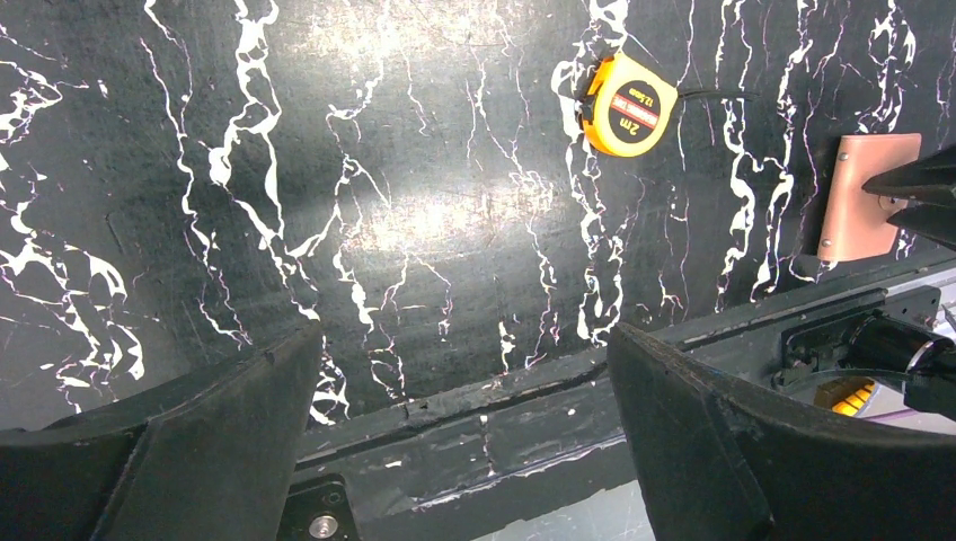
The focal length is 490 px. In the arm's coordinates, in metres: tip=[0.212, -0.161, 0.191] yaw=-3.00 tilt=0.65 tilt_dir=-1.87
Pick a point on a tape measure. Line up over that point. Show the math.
Tape measure: pixel (628, 102)
Where the gripper would land: (379, 226)
Offset right in the picture ≈ 0.159 m
Offset up in the picture ≈ 0.076 m
Picture right, in the arm's axes = (cos(yaw), sin(yaw)) = (cos(-3.00), sin(-3.00)) = (-0.990, -0.141)
Picture up, in the arm's axes = (-sin(yaw), cos(yaw)) = (0.141, -0.990)
Move = offset right × picture right + offset up × picture up = 0.159 × (-0.990, -0.141) + 0.076 × (0.141, -0.990) = (-0.147, -0.098) m
Goal = tip + move = (0.212, -0.161) + (-0.147, -0.098) = (0.065, -0.259) m
Distance to move = √((-0.147)² + (-0.098)²) = 0.177 m
Lined up already (within 0.02 m)? 0.177 ≥ 0.02, so no
